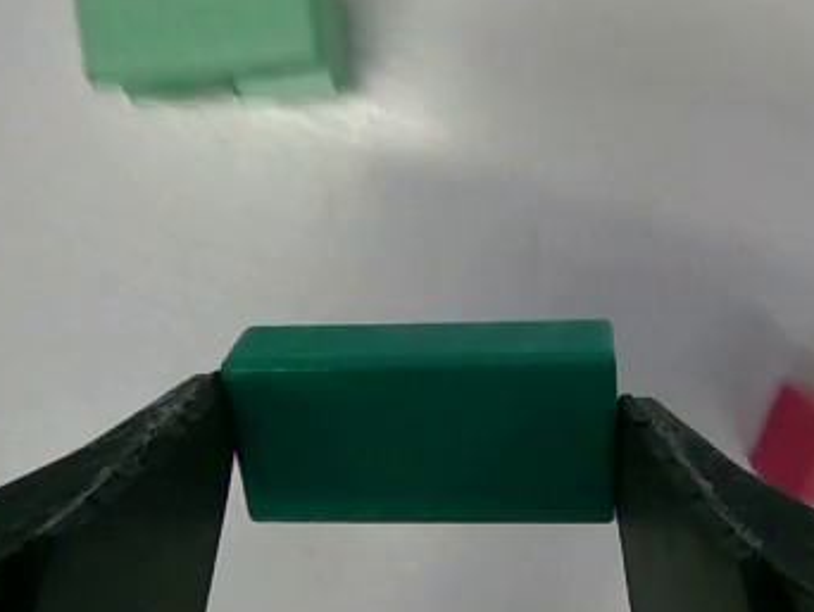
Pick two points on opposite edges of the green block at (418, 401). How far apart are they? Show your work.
True span ≈ 3.2 cm
Edges: (418, 325), (418, 520)
Span in pixels = 520 - 325 = 195 px
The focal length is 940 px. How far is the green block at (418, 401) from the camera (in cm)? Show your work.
Distance from the camera = focal length × true span / span in pixels = 940 × 3.2 / 195 = 15.4 cm
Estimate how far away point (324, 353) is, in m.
0.144
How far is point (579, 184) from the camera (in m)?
0.288
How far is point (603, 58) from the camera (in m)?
0.281
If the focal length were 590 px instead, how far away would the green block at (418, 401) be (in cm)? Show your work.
Distance from the camera = focal length × true span / span in pixels = 590 × 3.2 / 195 = 9.7 cm
